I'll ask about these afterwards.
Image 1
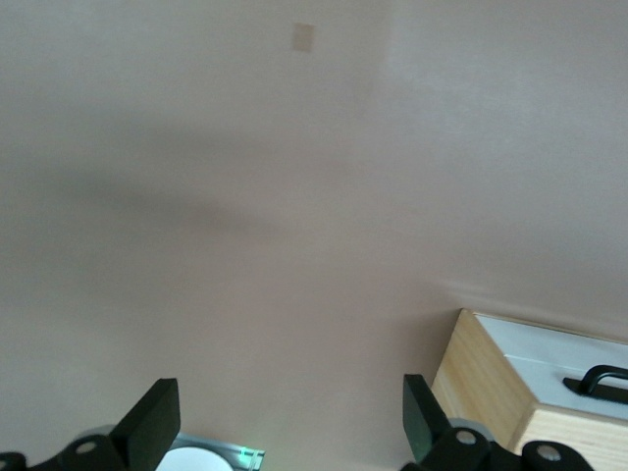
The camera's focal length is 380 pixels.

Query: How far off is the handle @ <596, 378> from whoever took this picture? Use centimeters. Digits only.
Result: 41.8
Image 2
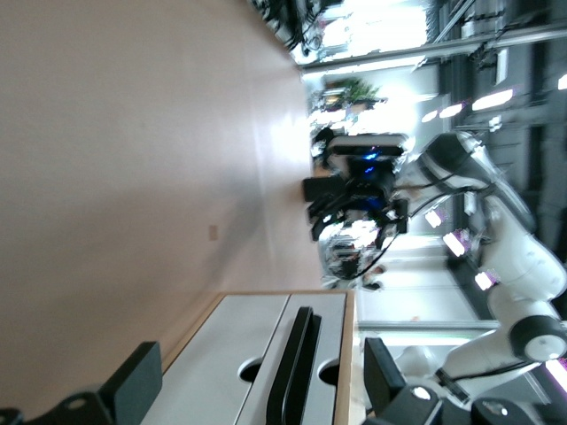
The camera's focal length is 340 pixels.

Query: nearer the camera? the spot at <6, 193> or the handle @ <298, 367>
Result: spot at <6, 193>
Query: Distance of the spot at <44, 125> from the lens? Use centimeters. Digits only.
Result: 25.8
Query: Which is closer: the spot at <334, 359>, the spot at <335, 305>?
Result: spot at <334, 359>
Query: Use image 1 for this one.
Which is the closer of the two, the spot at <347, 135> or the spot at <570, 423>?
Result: spot at <570, 423>
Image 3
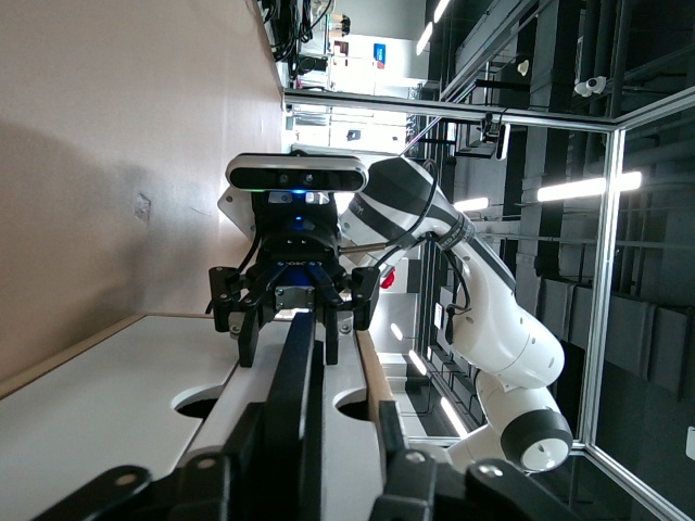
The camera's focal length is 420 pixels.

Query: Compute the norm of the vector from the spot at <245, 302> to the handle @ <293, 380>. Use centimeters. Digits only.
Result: 10.6
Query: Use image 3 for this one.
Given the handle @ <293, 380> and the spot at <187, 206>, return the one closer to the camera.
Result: handle @ <293, 380>
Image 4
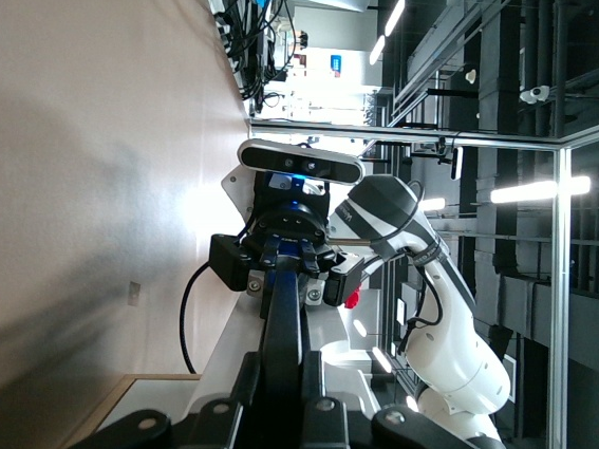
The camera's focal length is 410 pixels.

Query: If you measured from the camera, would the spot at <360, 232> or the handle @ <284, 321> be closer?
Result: handle @ <284, 321>
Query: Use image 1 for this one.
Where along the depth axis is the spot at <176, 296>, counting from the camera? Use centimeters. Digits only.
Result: 56.1
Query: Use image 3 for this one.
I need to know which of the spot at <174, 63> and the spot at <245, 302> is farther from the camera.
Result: spot at <174, 63>
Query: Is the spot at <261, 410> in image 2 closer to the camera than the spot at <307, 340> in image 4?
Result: No
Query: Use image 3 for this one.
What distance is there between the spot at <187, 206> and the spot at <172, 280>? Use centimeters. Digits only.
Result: 9.6
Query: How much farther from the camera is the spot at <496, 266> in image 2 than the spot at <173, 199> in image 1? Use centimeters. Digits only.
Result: 13.0
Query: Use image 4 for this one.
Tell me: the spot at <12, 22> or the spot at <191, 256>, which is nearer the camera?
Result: spot at <12, 22>
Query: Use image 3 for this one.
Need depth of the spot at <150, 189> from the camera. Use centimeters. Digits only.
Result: 39.3
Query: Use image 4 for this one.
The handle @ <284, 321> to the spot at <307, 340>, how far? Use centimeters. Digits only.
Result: 4.4
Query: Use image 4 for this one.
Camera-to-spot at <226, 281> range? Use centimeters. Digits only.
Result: 28.0
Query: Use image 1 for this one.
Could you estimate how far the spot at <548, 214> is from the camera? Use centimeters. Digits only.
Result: 51.8
